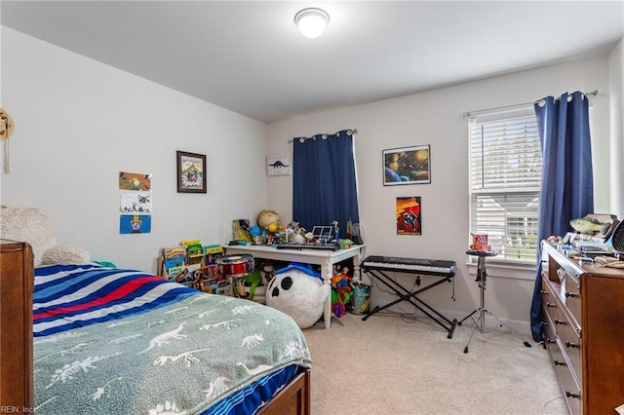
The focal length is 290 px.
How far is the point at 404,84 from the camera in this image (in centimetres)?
287

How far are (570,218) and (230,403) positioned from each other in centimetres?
281

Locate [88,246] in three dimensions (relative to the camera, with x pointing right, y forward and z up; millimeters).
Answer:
(-1775, 2316, -313)

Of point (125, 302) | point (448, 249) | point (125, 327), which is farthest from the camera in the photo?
point (448, 249)

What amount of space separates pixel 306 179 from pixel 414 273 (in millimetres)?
1725

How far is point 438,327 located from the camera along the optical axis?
2.79 m

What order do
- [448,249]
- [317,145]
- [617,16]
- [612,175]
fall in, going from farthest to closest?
[317,145] → [448,249] → [612,175] → [617,16]

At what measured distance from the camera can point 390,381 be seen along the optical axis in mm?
1951

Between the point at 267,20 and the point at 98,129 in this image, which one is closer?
the point at 267,20

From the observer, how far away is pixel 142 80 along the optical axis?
268 cm

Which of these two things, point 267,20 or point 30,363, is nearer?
point 30,363

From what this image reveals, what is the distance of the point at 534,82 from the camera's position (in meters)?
2.58

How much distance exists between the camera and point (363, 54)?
2.29 meters

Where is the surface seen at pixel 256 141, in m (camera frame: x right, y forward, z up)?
(-0.75, 3.98, 0.90)

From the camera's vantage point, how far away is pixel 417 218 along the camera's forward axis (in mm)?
3117

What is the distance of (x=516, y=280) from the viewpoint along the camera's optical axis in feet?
8.82

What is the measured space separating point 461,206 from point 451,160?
471 mm

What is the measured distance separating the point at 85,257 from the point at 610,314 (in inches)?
116

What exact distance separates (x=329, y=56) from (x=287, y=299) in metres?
2.12

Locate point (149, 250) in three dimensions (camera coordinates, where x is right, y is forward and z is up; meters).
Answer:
(-1.51, 2.72, -0.40)

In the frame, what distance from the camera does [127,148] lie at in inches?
101

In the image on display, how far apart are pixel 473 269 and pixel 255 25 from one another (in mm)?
2826

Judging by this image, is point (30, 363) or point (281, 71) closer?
point (30, 363)
